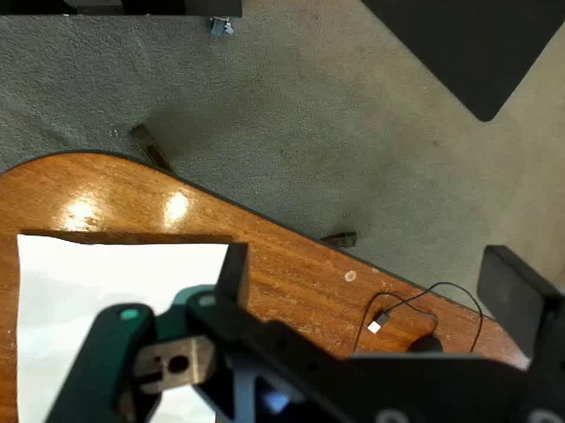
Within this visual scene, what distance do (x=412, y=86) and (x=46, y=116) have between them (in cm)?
109.2

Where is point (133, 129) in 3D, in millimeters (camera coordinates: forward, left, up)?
(1179, 406, 224)

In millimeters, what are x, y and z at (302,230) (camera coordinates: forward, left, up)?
(1433, -65, -62)

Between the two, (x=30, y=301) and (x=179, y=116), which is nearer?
(x=30, y=301)

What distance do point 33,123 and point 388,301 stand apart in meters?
1.005

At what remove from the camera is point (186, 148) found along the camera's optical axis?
4.068 feet

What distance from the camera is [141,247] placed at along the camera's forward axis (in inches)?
17.84

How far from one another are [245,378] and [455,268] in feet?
5.753

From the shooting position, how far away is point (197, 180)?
1276 millimetres

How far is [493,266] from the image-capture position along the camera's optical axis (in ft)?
0.494

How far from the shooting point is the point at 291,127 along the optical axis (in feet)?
4.336

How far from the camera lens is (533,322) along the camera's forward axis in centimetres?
12.7

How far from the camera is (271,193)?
1.362m

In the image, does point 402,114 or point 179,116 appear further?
point 402,114

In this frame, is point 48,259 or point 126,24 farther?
point 126,24

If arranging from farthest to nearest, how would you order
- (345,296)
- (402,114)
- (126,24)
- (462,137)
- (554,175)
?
(554,175) → (462,137) → (402,114) → (126,24) → (345,296)

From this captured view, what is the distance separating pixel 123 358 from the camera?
92mm

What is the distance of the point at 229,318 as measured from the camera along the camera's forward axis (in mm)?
108

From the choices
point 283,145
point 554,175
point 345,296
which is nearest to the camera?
point 345,296

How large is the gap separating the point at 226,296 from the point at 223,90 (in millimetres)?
1175

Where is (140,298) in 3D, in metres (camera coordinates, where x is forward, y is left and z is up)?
(0.474, 0.156, -0.096)

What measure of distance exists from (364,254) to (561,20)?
3.542 feet

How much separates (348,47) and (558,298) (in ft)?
4.267
